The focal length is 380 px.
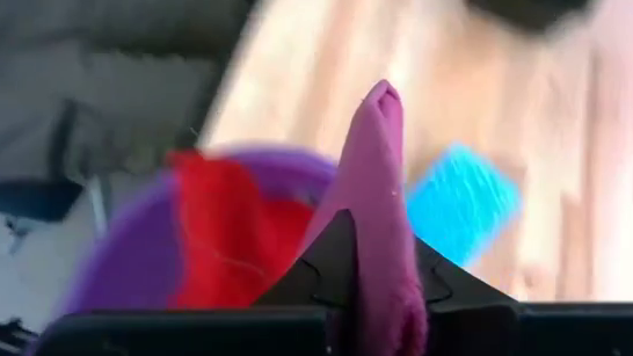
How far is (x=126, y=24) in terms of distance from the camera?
25.16 inches

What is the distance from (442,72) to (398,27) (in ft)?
0.210

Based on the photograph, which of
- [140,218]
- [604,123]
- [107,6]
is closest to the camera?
[140,218]

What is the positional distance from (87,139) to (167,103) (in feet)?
0.456

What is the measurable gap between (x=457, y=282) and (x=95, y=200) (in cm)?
109.0

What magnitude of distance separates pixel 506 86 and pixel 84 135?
22.62 inches

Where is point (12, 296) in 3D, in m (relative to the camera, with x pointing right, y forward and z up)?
(-0.736, 0.943, -0.286)

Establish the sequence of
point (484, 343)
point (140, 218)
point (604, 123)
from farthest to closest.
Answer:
point (604, 123), point (140, 218), point (484, 343)

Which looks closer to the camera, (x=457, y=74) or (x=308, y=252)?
(x=308, y=252)

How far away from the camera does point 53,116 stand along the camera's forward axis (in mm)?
562

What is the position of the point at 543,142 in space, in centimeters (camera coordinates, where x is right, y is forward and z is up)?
(19.7, 31.8, 3.1)

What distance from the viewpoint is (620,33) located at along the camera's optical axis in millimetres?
344

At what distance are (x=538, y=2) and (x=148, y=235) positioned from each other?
343mm

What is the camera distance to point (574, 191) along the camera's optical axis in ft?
0.997

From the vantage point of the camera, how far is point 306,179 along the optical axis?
0.634ft

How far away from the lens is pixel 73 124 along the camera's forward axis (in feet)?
1.862

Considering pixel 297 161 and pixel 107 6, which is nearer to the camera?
pixel 297 161

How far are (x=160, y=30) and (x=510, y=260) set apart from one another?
0.646m

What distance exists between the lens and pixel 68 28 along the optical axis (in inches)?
23.79

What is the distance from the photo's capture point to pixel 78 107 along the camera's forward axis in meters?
0.561

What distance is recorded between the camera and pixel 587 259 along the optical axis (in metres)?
0.288

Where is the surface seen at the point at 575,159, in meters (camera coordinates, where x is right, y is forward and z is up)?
(0.222, 0.312, 0.016)

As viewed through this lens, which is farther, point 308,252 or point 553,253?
point 553,253
